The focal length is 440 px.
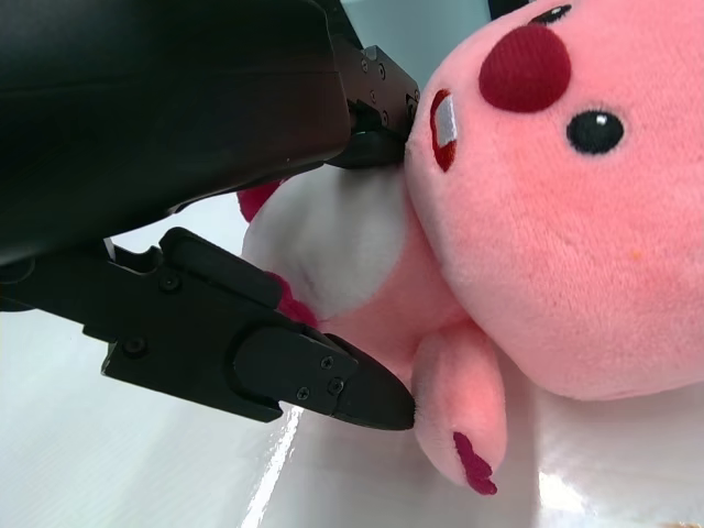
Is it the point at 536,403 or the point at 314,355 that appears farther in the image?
the point at 536,403

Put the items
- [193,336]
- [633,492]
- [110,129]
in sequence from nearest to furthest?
[110,129] → [193,336] → [633,492]

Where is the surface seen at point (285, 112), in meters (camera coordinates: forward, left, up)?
(0.076, 0.013, 0.027)

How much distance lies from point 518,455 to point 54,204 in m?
0.145

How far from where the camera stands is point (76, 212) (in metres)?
0.061

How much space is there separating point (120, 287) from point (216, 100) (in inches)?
1.47

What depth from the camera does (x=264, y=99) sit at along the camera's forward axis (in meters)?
0.073

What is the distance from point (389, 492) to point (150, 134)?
14.0 centimetres

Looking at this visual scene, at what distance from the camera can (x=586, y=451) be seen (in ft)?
0.443

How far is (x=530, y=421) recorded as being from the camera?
14.8 centimetres

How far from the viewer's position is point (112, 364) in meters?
0.079

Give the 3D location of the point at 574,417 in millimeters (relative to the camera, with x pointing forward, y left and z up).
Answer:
(143, -71, -51)

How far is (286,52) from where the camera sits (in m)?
0.075

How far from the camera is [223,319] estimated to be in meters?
0.088

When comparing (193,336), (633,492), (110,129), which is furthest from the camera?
(633,492)

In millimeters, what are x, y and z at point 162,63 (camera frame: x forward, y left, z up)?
(62, 28, 29)

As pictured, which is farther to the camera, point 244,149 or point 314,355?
point 314,355

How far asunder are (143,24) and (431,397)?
10.1 cm

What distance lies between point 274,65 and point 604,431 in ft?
0.463

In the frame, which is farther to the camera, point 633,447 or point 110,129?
point 633,447

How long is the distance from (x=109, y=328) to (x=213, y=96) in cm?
4.5

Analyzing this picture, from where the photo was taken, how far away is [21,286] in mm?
70

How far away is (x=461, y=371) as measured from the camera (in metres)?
0.116
